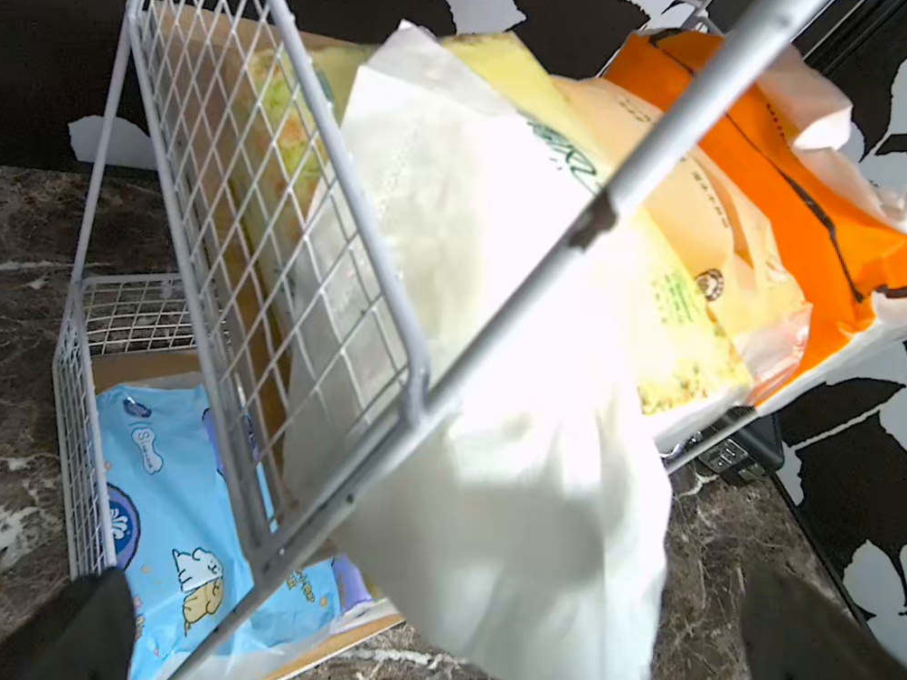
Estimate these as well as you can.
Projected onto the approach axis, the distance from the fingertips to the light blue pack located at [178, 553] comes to 0.136 meters.
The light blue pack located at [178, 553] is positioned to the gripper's left.
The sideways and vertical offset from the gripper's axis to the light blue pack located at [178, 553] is 0.128 meters to the left and 0.160 meters down.
